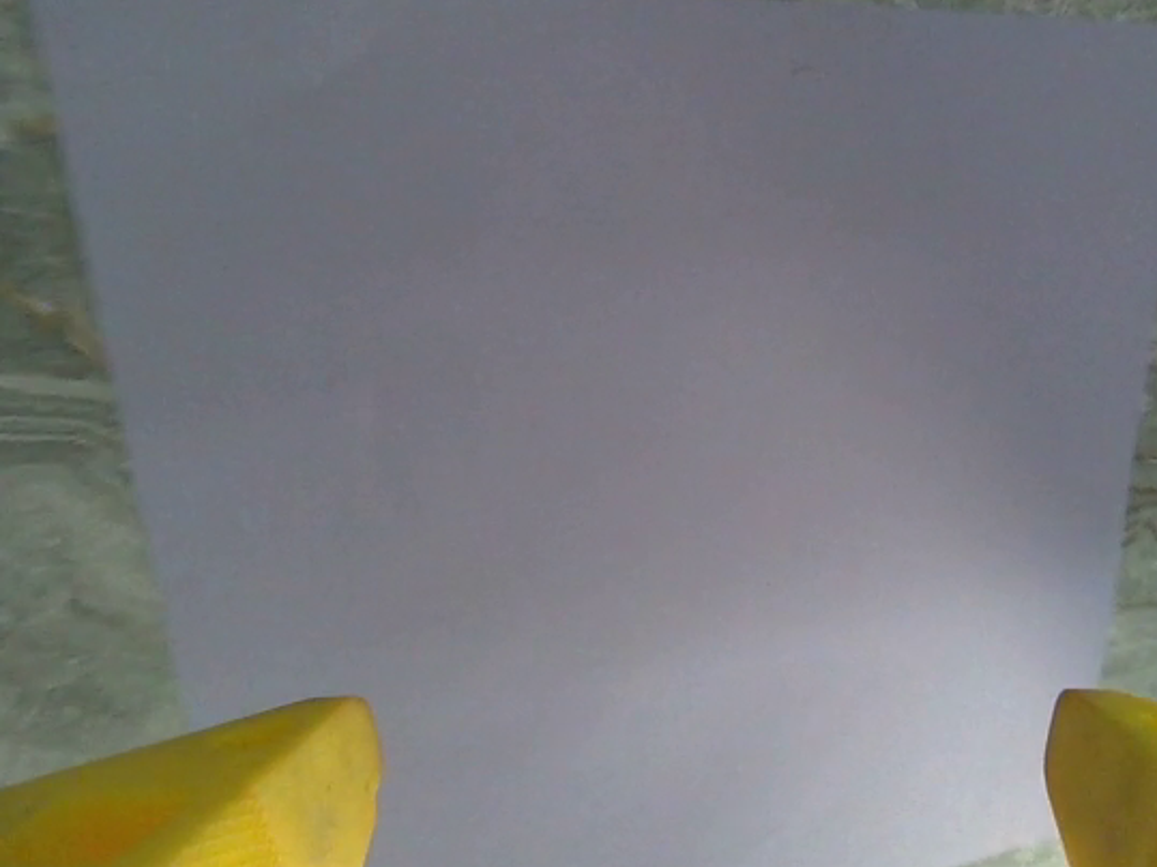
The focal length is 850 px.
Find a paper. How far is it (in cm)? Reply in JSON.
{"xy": [632, 378], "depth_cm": 14.9}
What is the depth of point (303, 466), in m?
0.135
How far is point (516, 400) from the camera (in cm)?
14.3
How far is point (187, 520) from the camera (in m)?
0.131
